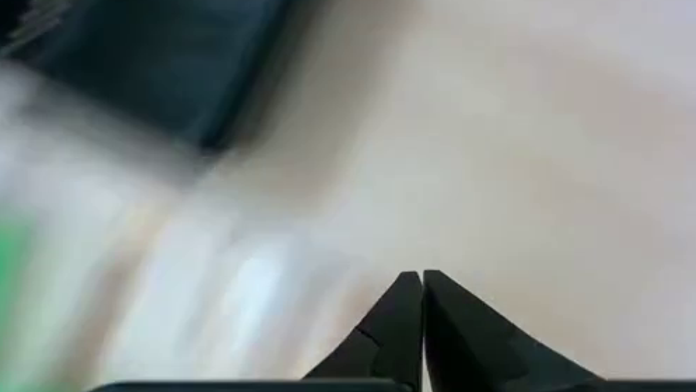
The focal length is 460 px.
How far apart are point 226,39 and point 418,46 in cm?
14.4

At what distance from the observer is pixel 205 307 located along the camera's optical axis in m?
0.319

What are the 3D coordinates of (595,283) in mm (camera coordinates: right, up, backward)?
(169, -59, -295)

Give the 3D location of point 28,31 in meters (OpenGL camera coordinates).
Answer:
(-0.248, 0.128, -0.371)

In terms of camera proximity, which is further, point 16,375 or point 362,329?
point 16,375

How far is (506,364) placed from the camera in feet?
0.198

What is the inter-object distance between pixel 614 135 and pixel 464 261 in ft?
0.466

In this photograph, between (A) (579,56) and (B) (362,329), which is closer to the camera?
(B) (362,329)

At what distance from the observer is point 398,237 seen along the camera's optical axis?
315 mm

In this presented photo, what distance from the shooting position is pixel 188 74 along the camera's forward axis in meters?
0.348

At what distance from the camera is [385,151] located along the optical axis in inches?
12.96

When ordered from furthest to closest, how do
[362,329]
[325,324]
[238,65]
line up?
1. [238,65]
2. [325,324]
3. [362,329]

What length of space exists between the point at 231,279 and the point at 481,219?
0.180m

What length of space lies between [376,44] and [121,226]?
0.758 feet

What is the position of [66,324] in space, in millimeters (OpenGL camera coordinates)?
(-197, -90, -326)

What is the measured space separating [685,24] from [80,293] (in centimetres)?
48.4

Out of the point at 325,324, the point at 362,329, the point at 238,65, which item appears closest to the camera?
the point at 362,329

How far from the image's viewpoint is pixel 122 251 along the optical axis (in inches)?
13.12

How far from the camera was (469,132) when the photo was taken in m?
0.326

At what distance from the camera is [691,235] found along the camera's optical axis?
11.58 inches

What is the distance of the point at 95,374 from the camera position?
0.317m

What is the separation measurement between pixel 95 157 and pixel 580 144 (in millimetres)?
356

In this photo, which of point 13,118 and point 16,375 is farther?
point 13,118
